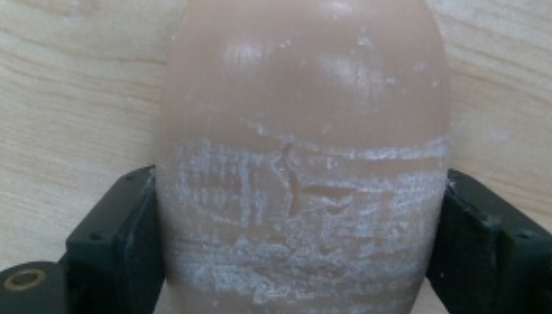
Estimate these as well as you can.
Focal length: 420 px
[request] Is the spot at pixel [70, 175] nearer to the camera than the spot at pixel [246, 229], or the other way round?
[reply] the spot at pixel [246, 229]
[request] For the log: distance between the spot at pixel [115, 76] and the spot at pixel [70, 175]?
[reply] 2.7 cm
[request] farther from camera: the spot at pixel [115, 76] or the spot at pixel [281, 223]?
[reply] the spot at pixel [115, 76]
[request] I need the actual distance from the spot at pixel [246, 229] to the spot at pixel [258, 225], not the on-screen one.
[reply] 0.2 cm
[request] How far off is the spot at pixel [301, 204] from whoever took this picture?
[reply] 7.0 cm
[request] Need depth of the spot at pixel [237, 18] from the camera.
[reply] 6.7 cm
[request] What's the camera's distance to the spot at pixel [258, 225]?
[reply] 7.1 cm
